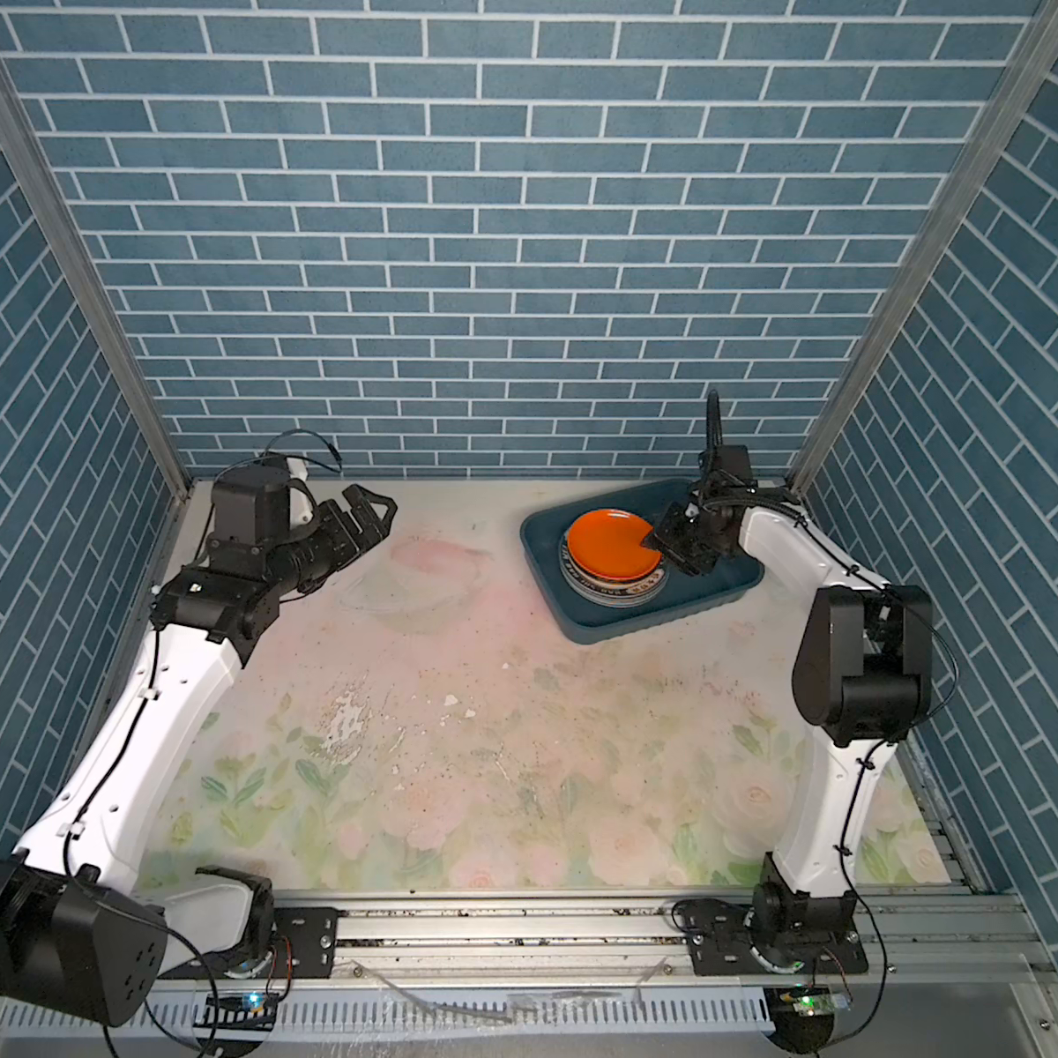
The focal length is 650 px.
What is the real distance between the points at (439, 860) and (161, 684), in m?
0.488
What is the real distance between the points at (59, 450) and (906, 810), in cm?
126.1
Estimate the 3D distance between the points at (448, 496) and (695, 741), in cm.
59.9
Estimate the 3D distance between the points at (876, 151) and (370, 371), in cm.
77.4
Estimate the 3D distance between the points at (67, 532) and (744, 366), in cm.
109.7
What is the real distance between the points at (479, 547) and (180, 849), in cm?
63.4
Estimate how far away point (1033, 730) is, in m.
0.755
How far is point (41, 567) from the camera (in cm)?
87.4
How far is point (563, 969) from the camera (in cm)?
74.2
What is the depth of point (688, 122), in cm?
81.0
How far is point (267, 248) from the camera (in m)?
0.942
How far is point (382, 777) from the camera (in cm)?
88.3
